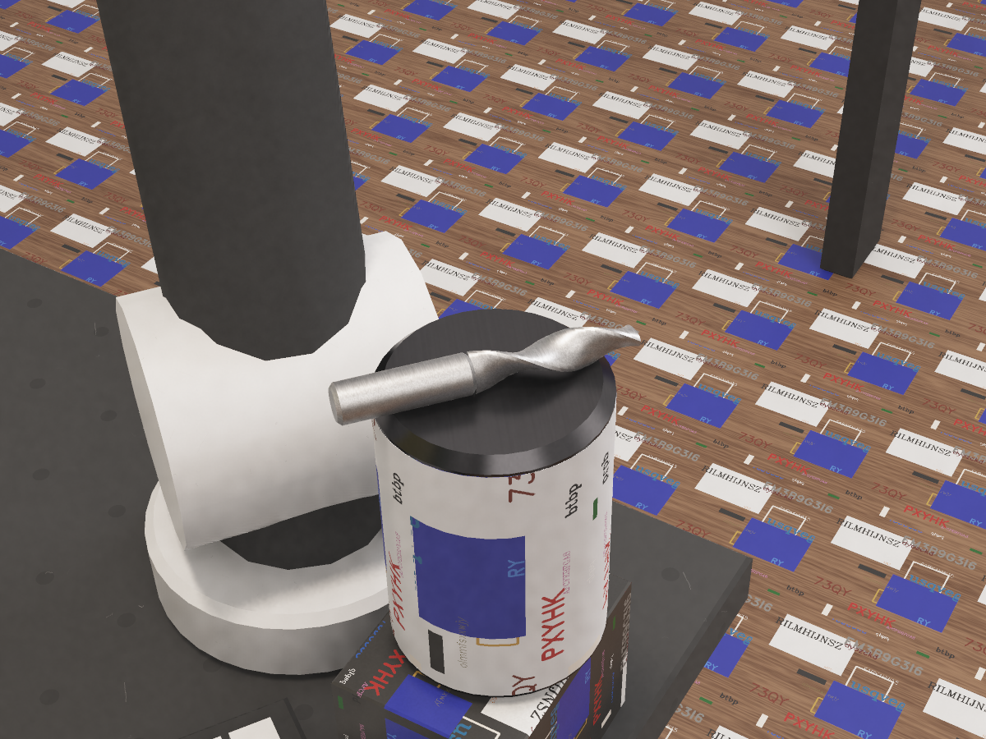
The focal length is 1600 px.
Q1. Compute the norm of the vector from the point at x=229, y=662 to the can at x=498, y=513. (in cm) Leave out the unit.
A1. 20.1

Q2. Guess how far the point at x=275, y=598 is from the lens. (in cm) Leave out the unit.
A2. 60.3

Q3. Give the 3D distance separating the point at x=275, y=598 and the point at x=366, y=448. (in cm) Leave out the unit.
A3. 7.6

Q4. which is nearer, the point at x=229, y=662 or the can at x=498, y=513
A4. can at x=498, y=513

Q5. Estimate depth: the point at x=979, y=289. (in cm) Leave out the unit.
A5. 195.6

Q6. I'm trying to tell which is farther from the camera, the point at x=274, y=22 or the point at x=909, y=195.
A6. point at x=909, y=195

